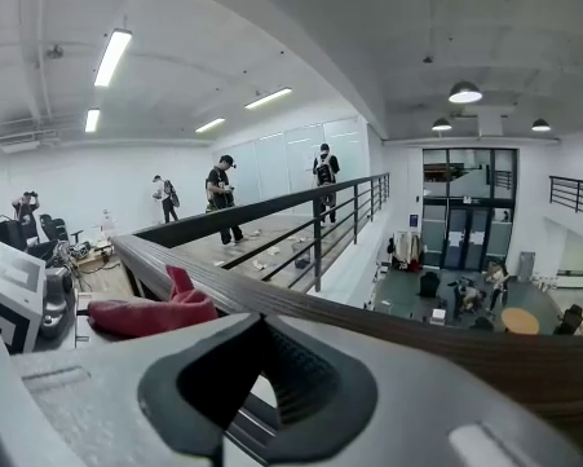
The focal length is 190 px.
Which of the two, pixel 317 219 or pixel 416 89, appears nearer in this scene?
pixel 317 219

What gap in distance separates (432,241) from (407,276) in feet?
5.29

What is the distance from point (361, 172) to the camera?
4193 millimetres

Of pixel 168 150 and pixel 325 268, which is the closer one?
pixel 325 268

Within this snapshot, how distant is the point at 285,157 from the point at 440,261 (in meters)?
6.81

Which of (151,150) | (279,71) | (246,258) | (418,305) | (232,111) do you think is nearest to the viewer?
(246,258)

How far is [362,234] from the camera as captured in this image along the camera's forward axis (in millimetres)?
3024

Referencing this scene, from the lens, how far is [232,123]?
548.1 cm

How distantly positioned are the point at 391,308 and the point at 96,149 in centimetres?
919.9

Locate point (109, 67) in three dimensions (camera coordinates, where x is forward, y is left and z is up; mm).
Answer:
(1212, 2079, 1937)

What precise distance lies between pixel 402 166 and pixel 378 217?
3632mm

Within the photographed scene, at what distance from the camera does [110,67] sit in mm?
1224

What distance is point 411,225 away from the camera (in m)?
6.59

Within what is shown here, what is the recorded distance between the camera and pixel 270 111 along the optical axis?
4798 mm

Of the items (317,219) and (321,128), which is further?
(321,128)

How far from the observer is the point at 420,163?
5892 mm

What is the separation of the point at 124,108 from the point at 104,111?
0.57 metres

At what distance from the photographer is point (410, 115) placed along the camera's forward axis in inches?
208.72

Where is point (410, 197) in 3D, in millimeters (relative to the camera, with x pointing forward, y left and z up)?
(6364, -4199, 1203)

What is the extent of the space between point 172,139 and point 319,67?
17.711ft

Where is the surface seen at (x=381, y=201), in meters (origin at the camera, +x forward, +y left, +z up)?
(5.223, -2.530, 0.866)

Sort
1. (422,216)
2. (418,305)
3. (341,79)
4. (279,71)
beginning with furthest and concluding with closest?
(422,216)
(418,305)
(279,71)
(341,79)

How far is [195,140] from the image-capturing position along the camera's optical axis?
5552 mm
